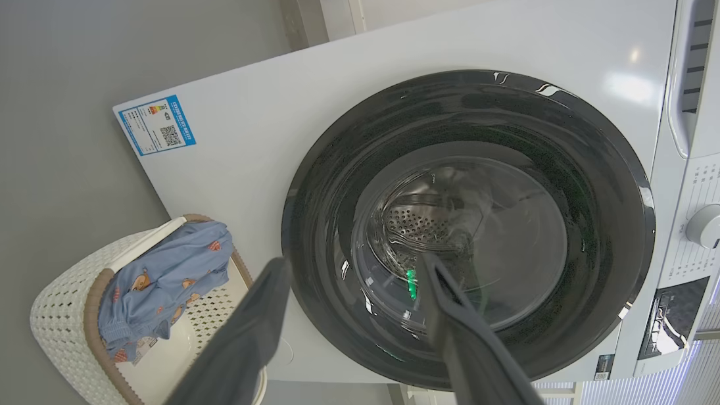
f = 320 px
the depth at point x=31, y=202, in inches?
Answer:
13.9
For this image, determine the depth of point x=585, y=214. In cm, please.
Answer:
38.8
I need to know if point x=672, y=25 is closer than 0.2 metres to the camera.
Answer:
No.
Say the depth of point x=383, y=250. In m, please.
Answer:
0.519
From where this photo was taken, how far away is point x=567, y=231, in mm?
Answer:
414
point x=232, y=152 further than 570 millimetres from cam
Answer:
No.
